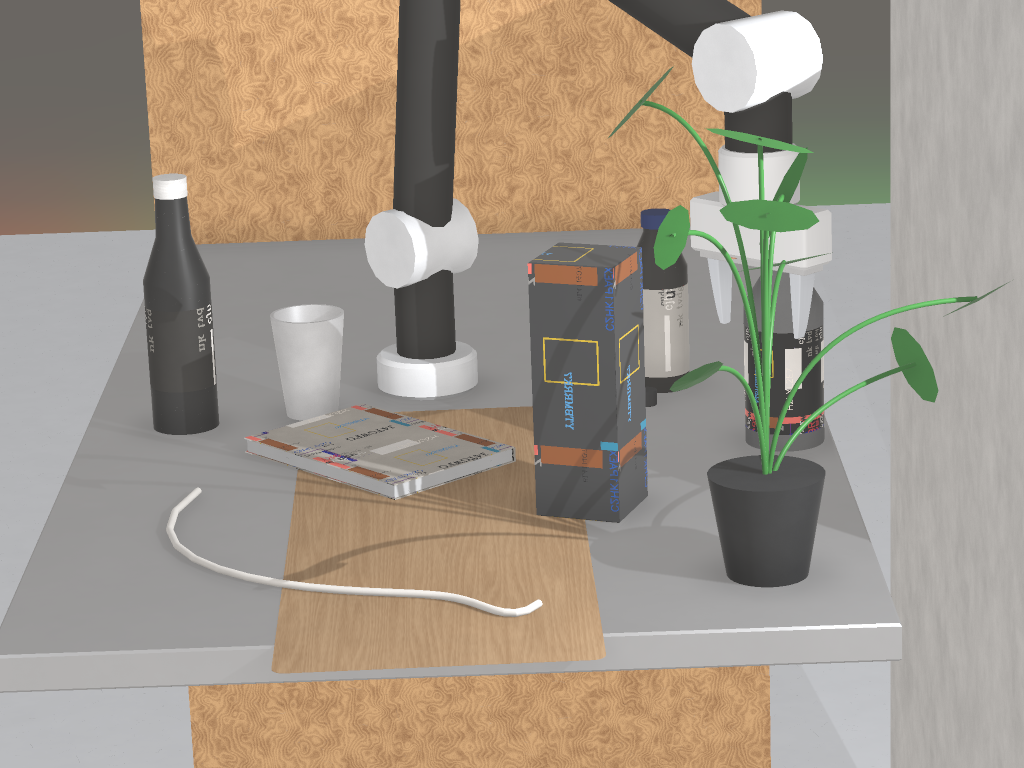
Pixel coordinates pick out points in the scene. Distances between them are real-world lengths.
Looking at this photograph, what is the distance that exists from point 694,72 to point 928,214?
74.9 cm

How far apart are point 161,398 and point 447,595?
533mm

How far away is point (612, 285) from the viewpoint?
2.386 meters

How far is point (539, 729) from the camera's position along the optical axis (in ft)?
11.807

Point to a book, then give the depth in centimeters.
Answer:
[380,450], 260.8 centimeters

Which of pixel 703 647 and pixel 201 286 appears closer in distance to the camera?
pixel 703 647

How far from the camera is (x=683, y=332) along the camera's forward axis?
9.146 ft

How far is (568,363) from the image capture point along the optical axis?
95.23 inches

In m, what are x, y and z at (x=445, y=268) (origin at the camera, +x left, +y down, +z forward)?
(0.062, -0.107, 2.789)

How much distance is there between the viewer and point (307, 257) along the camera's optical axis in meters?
3.350

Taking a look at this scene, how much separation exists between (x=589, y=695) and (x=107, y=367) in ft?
8.318

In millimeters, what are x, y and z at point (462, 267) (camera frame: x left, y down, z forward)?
(46, -108, 2808)

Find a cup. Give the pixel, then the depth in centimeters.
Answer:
[309,357], 272.4 centimeters

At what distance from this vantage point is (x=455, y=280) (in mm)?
3227

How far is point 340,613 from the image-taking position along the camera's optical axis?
226.5 centimetres

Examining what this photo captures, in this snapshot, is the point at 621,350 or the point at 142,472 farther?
the point at 142,472

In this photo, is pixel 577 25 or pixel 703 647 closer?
pixel 703 647

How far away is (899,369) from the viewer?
2370 mm

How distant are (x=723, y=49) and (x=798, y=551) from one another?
1.366 feet
